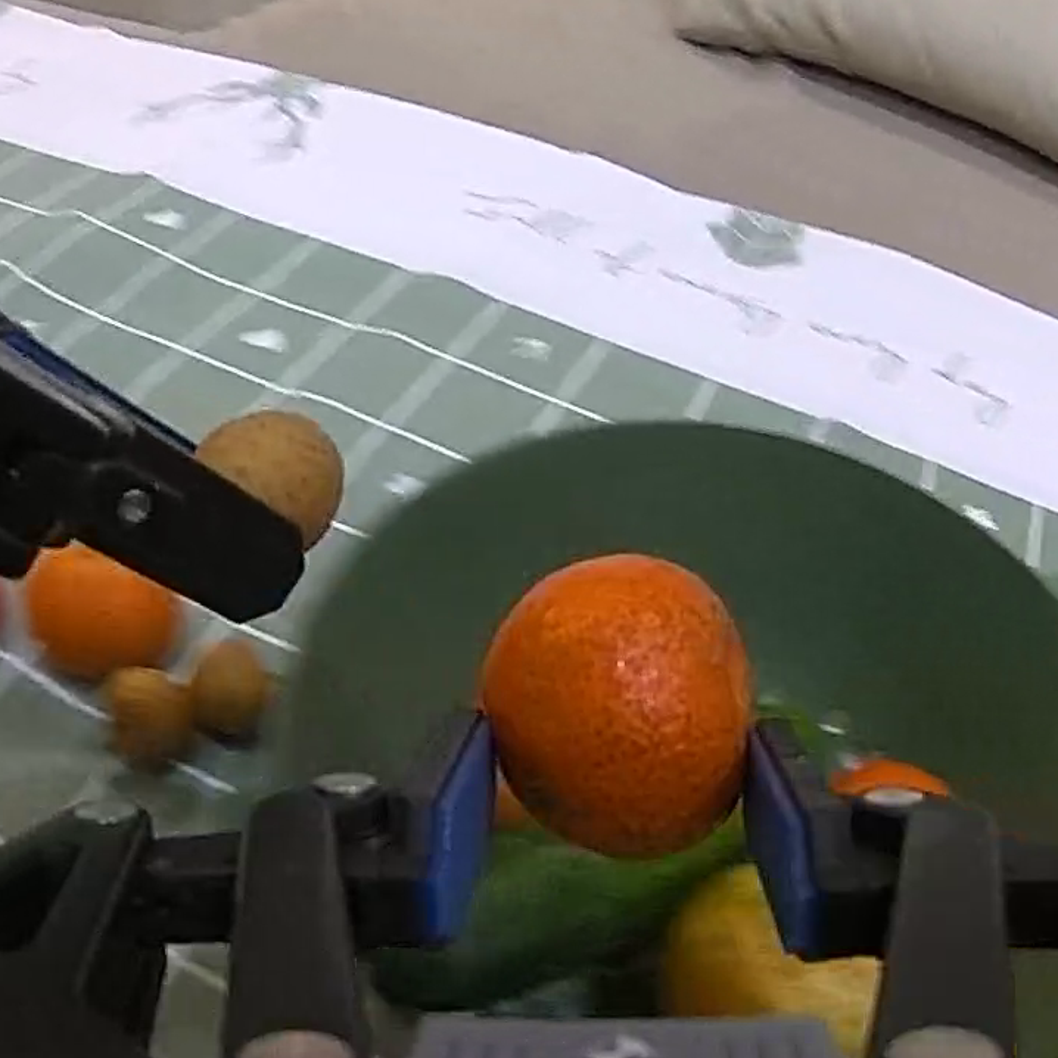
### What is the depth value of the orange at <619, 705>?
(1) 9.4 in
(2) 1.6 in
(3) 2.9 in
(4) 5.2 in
(4)

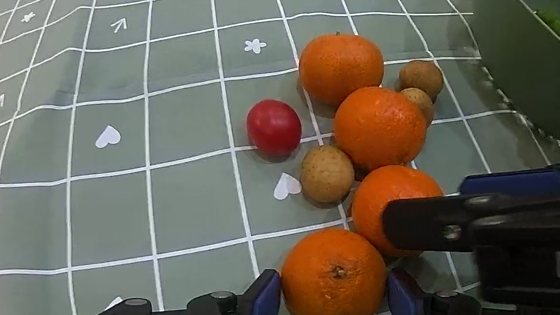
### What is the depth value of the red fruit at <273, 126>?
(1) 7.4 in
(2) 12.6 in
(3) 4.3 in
(1)

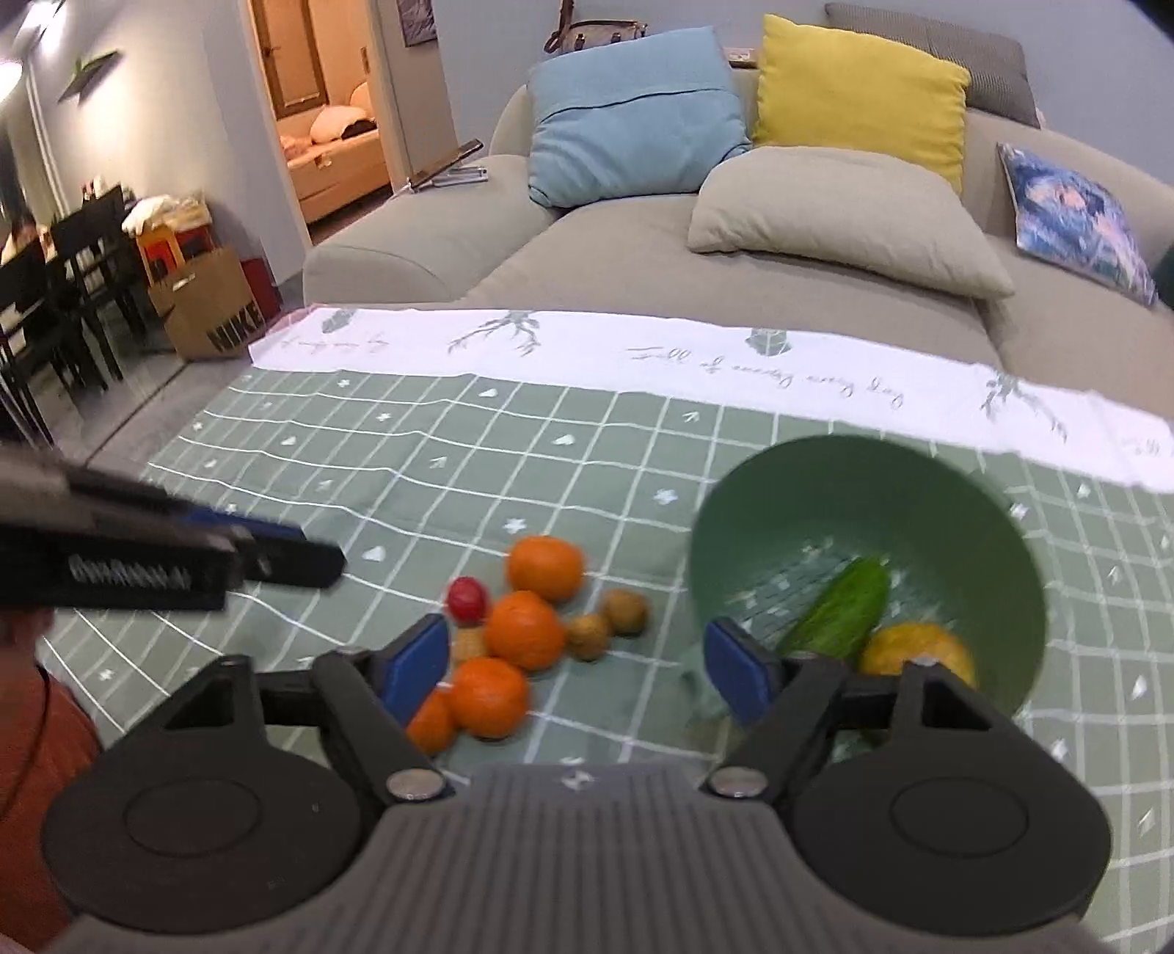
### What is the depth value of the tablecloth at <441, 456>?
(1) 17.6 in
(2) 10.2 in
(1)

